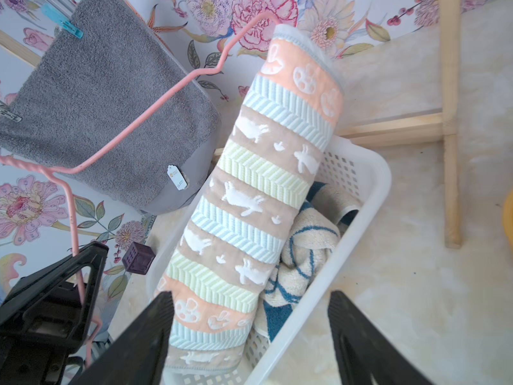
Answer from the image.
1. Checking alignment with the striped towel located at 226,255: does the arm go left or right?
Left
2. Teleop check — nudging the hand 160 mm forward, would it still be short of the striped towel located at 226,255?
Nope
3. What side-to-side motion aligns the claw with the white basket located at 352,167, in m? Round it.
Right 0.12 m
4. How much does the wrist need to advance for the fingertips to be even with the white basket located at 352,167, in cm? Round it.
17 cm
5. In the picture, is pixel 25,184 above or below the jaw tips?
Above
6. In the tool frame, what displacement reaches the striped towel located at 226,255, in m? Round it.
Left 0.03 m, down 0.07 m, forward 0.11 m
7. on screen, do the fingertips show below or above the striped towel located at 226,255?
Below
